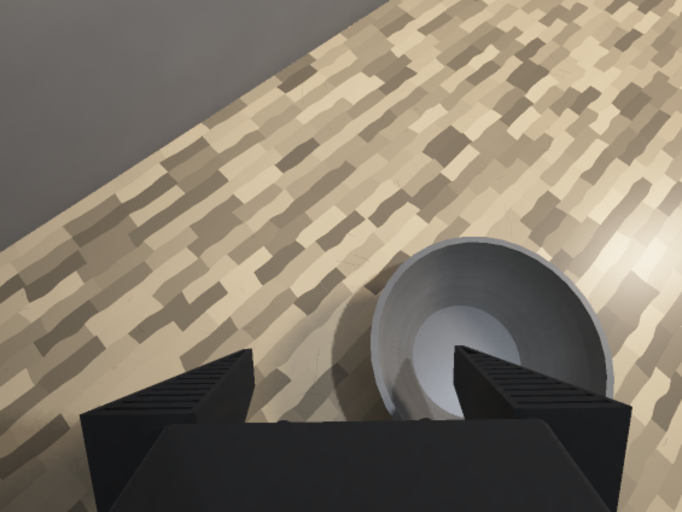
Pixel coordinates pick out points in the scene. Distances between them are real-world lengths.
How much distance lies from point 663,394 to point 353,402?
15.3 centimetres

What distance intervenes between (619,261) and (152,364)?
25.1 centimetres

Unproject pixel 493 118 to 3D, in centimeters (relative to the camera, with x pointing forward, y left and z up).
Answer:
(26.2, -9.8, 8.9)

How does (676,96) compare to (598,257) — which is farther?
(676,96)

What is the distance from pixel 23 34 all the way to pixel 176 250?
0.557 feet

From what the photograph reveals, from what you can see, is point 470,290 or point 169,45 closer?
point 470,290

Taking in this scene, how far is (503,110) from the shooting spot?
0.265 m

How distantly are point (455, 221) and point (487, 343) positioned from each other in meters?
0.069

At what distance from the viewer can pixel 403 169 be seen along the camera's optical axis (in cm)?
24.3

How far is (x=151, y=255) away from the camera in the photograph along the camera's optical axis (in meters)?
0.215

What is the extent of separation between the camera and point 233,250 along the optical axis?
0.218m

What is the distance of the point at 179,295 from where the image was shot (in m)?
0.208

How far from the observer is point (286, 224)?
0.226m

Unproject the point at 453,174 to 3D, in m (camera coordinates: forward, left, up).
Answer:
(0.244, -0.067, 0.049)

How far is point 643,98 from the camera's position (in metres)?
0.276

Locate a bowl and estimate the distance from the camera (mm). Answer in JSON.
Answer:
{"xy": [483, 315], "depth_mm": 208}

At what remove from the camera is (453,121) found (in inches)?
10.21

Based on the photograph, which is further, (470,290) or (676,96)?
(676,96)
